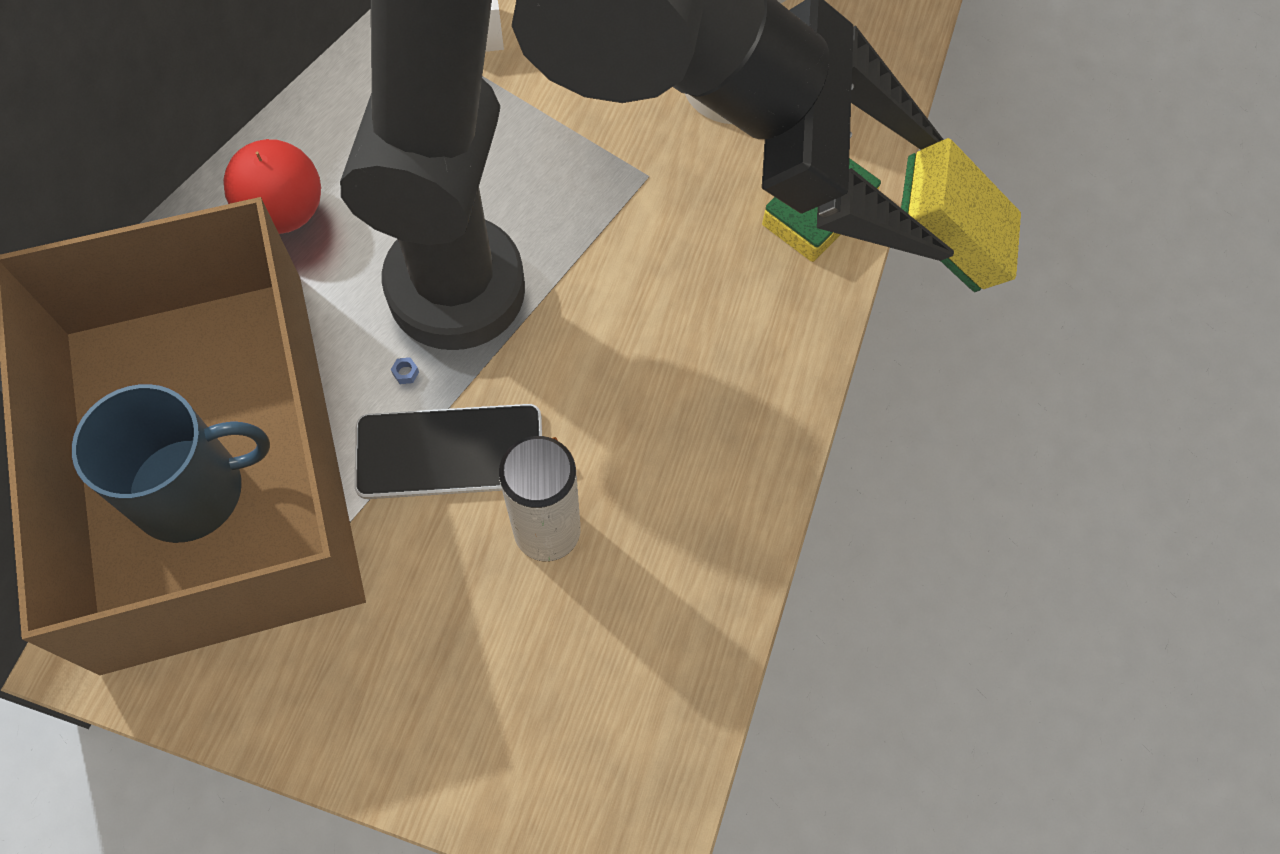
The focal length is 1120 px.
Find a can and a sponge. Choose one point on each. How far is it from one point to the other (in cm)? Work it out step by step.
Can: at (541, 497), depth: about 75.5 cm
Sponge: at (963, 214), depth: about 71.8 cm
Offset in the image plane: about 33.1 cm
Depth offset = 75.5 - 71.8 = 3.7 cm
Total distance = sqrt(offset in the image plane^2 + depth offset^2) = sqrt(33.1^2 + 3.7^2) = 33.3 cm
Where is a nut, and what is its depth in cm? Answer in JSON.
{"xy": [402, 364], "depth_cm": 93.4}
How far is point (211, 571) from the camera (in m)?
0.861
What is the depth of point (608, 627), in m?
0.856
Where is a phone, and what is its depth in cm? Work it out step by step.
Position in the image: (438, 449)
Edge pixels: (445, 409), (450, 493)
Size in the image = sqrt((450 - 445)^2 + (493 - 409)^2) = 84 px
Physical size: about 7.2 cm
Distance from the camera = focal length * physical size / size in the image = 1120 * 7.2 / 84 = 96.0 cm
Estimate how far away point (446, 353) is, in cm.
94.5
